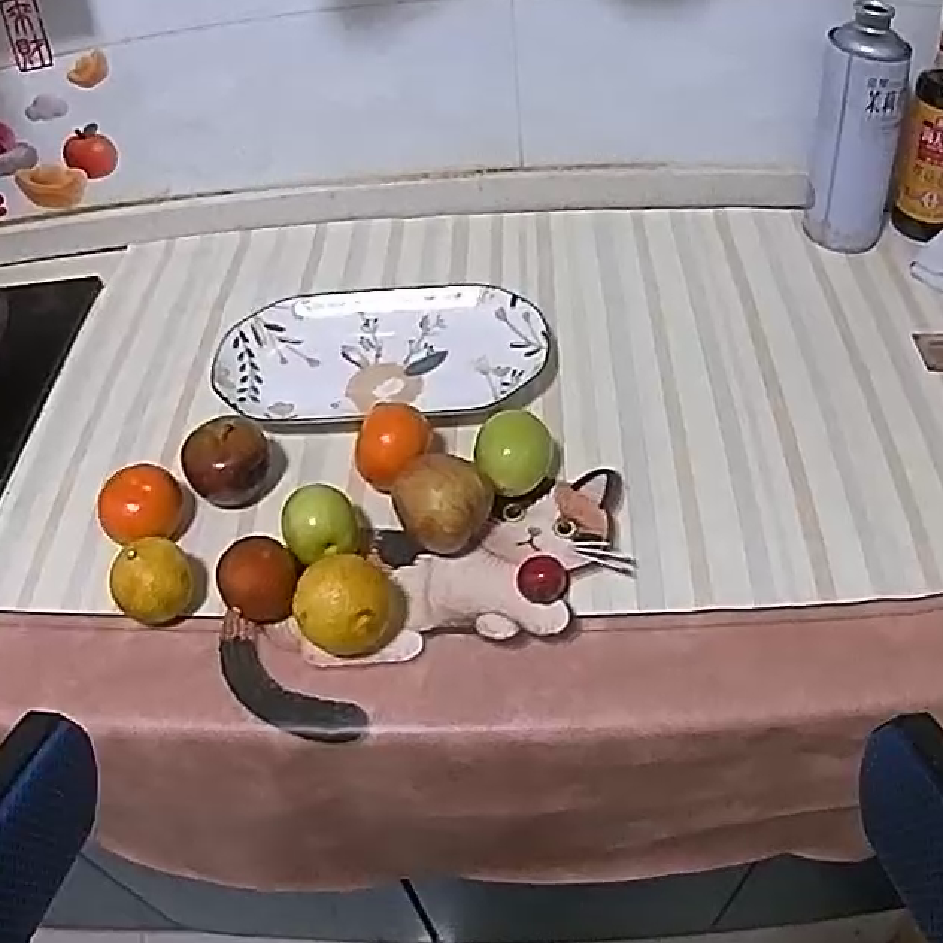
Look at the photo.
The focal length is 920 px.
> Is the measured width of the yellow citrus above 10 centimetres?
no
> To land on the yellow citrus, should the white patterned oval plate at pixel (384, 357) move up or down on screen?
down
